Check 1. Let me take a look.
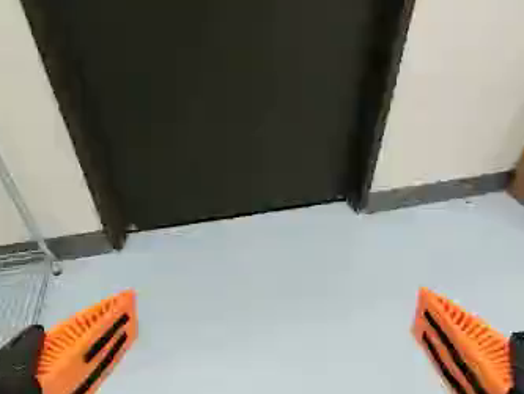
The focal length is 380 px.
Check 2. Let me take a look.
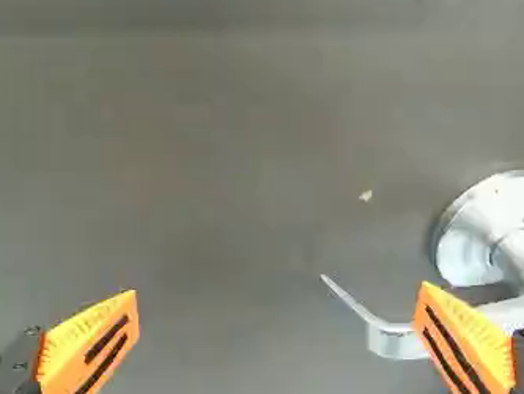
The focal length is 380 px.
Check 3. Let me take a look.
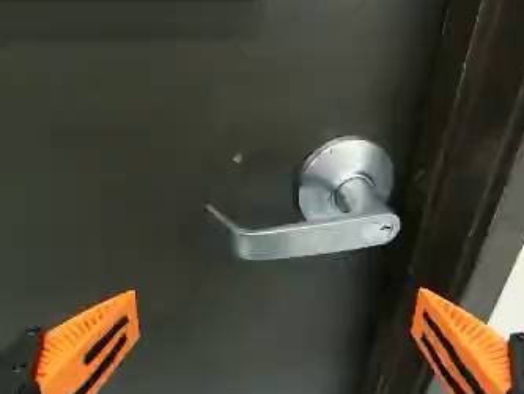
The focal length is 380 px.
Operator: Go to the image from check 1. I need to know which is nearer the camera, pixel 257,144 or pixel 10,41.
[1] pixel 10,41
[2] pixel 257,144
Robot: 1
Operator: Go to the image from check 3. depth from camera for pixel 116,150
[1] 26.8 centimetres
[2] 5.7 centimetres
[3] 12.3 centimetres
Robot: 1
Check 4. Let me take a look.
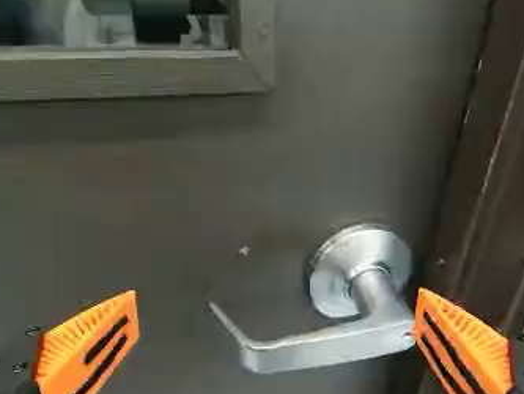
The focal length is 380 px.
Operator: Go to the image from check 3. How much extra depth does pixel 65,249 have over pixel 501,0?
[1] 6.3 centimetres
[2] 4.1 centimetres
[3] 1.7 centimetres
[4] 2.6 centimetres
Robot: 1
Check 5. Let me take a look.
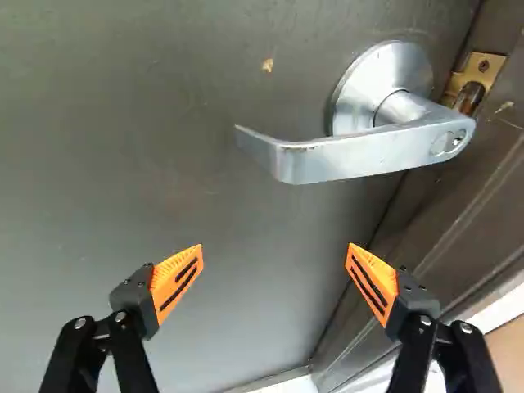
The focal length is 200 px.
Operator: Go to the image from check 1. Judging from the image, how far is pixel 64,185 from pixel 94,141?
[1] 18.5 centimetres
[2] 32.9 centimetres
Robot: 1
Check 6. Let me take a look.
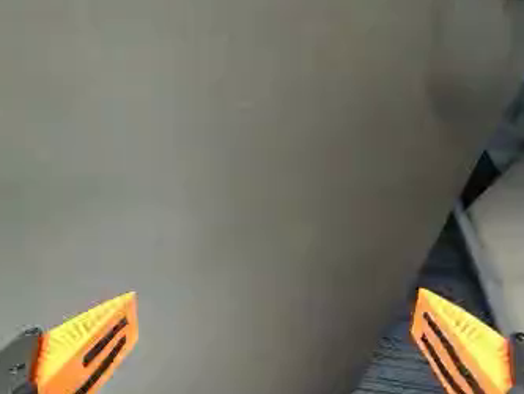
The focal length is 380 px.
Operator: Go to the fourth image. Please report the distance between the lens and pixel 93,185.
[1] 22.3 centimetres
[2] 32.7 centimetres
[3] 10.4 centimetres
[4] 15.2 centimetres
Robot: 1
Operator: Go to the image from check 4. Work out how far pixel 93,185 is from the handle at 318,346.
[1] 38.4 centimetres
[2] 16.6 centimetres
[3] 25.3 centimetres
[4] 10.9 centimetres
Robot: 2
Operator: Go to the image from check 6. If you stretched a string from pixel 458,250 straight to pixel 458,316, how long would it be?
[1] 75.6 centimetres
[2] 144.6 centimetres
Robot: 2
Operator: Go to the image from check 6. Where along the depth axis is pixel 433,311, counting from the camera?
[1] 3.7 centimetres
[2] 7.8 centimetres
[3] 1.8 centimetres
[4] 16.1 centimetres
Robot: 4
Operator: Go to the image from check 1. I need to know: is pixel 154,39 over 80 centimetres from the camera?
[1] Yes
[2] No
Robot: 1
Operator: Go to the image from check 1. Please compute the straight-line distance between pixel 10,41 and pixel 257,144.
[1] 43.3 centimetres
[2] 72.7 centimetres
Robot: 2
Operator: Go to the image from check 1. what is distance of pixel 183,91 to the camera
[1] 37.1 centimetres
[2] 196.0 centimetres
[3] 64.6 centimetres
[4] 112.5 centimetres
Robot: 4
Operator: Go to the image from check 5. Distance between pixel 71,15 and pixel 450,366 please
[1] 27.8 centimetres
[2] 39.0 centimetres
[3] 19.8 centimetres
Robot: 1
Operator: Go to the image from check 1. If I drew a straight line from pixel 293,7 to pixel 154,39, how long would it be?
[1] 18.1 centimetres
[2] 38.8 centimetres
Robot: 2
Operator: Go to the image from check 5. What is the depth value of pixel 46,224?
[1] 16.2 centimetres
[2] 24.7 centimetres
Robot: 1
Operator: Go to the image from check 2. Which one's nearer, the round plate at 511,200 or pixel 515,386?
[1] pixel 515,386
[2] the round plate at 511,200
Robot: 1
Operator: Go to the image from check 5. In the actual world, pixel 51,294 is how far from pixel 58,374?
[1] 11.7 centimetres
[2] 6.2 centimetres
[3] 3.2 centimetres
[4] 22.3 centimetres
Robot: 4
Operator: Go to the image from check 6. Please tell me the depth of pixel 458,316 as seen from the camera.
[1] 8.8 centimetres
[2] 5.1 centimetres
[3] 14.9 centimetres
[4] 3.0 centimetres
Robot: 3
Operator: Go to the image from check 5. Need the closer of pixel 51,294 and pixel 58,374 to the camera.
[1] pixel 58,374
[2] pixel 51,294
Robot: 1
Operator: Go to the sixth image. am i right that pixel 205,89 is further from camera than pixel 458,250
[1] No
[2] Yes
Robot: 1
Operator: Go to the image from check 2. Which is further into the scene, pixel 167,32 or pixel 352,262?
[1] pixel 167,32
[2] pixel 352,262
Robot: 2
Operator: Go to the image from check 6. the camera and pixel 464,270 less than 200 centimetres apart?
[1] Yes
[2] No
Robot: 1
